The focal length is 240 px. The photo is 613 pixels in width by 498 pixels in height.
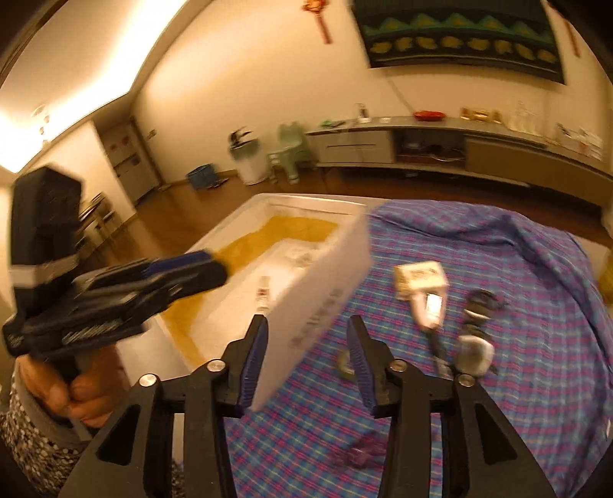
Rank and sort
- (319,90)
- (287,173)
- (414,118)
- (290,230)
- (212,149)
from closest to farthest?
(290,230) < (414,118) < (319,90) < (287,173) < (212,149)

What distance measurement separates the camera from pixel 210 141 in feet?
8.912

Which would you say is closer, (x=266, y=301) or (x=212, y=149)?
(x=266, y=301)

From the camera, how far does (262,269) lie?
0.457 m

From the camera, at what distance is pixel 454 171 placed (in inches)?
45.26

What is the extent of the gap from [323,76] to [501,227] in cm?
181.5

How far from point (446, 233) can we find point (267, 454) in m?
0.443

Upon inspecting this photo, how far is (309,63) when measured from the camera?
1.416 metres

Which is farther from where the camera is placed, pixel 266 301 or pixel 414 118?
pixel 414 118

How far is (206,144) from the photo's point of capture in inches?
111.18

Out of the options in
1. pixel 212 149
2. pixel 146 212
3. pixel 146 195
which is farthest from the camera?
pixel 146 195

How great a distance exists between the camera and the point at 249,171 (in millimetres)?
2268

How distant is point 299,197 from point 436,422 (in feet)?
1.276

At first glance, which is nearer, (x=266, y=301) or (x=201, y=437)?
(x=201, y=437)

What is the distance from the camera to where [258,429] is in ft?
0.775

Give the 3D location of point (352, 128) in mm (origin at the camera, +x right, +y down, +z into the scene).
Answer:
(302, -863, 1369)

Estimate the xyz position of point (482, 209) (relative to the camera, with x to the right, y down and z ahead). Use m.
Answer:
(0.337, -0.096, 0.353)

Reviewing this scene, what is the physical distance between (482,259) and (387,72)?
159.3cm

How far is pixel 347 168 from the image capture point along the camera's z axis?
6.140 feet

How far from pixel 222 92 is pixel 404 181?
2.179 m

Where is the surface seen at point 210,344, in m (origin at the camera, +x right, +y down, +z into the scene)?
(-0.155, 0.136, 0.343)

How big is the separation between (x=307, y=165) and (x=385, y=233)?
1831 millimetres

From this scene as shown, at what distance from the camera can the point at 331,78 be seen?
143.9 centimetres
